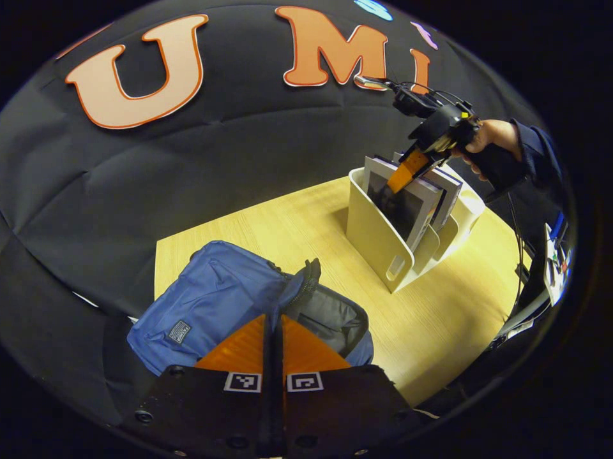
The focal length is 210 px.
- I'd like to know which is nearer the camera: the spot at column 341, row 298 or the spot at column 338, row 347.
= spot at column 338, row 347
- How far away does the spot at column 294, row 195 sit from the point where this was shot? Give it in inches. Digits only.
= 26.4
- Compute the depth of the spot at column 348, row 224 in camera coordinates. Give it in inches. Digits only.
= 19.8
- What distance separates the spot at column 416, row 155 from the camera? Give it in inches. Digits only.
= 9.9
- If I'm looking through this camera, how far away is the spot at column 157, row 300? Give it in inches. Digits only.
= 11.1
